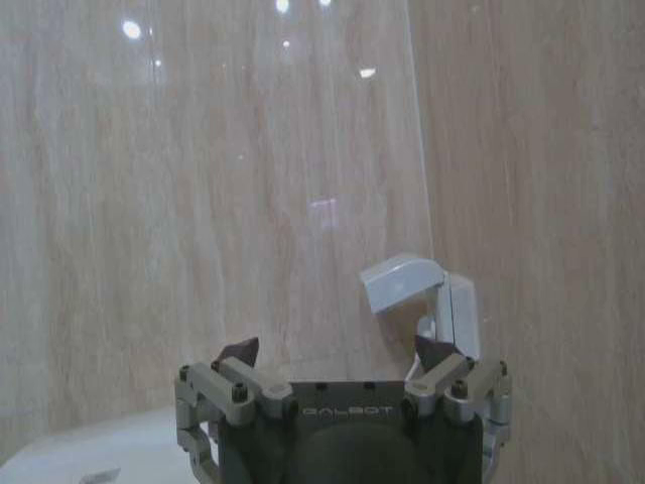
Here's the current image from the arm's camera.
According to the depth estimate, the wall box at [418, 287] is 43.1 centimeters from the camera.
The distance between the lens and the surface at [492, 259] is 46.0 centimeters.
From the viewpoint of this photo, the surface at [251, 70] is 59.9 centimeters away.
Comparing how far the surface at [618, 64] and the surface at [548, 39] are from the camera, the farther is the surface at [548, 39].
